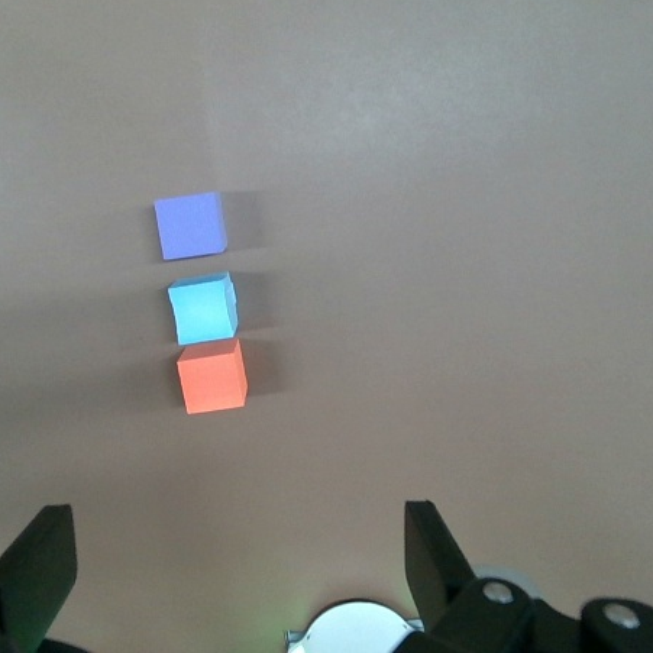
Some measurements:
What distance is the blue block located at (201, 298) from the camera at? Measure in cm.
about 58.5 cm

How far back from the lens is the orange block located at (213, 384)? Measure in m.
about 0.592 m

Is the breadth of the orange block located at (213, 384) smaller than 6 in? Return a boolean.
true

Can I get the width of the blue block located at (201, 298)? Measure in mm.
about 65 mm

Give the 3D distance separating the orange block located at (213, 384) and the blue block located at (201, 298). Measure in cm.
about 9.1 cm

